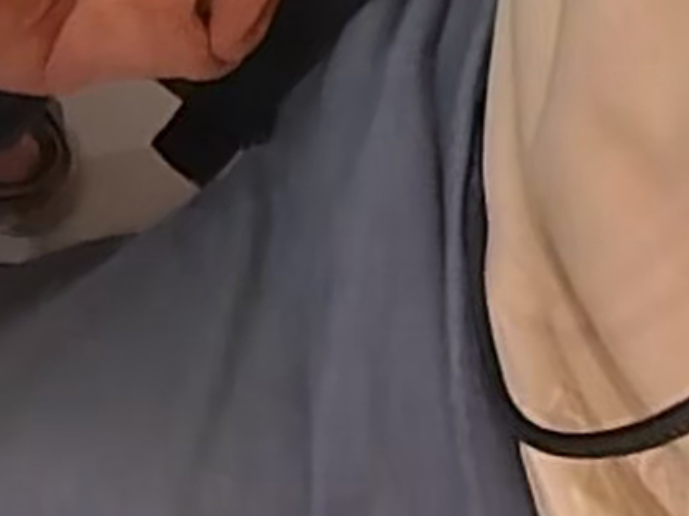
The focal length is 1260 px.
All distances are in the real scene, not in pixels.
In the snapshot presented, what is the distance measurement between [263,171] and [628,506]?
19.1 centimetres

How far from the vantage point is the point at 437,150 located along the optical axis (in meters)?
0.415

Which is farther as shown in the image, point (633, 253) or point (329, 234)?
point (329, 234)

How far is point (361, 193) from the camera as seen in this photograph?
41.0 centimetres

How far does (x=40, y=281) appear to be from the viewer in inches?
16.90

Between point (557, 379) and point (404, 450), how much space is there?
0.175ft

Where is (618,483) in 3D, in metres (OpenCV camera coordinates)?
(0.071, 0.059, 0.360)

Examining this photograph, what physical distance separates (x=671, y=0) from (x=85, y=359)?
0.694 ft

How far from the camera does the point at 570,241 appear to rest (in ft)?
1.104

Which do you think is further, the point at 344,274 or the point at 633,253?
the point at 344,274

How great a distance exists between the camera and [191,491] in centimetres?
39.5

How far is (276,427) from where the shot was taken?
0.417 m

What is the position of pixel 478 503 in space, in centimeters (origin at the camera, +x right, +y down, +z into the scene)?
(3.8, 7.2, 39.4)

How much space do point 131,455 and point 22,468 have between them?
0.035 m

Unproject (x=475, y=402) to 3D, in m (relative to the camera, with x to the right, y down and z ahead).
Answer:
(0.038, 0.043, 0.397)

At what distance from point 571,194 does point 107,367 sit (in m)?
0.162

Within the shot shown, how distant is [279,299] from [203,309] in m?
0.028

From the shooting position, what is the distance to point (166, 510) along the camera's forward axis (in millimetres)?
390

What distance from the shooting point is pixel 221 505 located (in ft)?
1.300

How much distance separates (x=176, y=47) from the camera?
38.5cm
